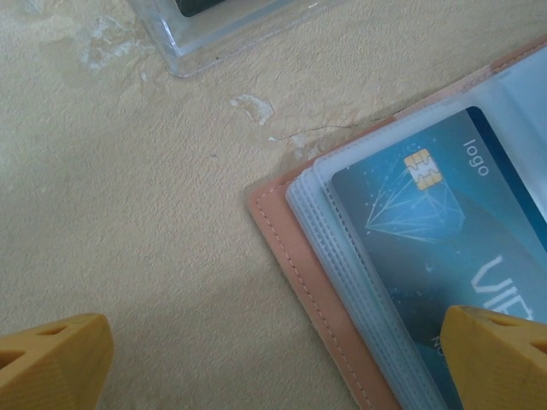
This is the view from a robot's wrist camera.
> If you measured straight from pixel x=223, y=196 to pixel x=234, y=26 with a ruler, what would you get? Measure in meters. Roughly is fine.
Approximately 0.06 m.
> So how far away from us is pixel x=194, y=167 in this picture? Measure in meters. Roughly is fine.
Approximately 0.11 m.
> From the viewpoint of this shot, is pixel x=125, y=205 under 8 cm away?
No.
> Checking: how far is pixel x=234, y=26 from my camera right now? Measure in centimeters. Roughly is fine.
Approximately 12 cm.
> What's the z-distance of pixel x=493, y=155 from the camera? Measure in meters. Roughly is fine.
Approximately 0.10 m.
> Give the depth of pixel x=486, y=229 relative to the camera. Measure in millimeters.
Approximately 99 mm.
